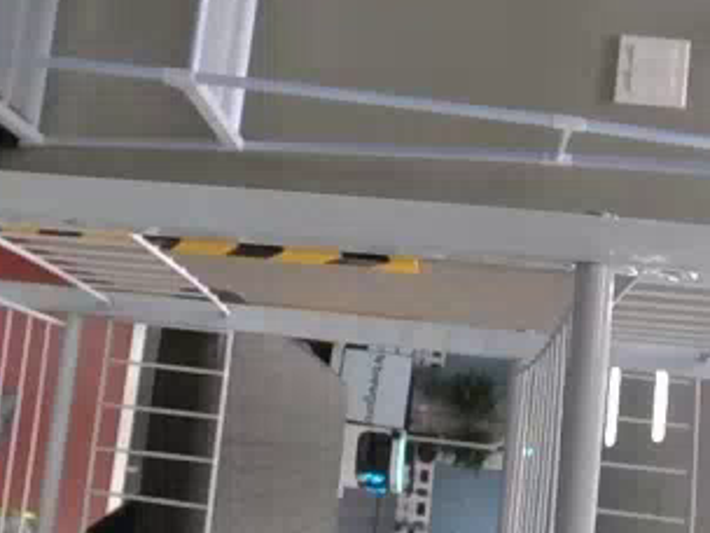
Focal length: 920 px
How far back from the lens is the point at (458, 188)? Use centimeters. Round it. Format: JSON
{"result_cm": 160}

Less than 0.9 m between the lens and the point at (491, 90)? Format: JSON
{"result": false}

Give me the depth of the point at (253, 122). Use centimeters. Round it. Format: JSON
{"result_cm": 166}

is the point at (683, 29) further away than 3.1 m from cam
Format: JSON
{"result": false}

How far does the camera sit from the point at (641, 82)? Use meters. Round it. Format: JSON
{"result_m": 1.61}

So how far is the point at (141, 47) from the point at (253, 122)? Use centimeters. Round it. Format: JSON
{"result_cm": 28}

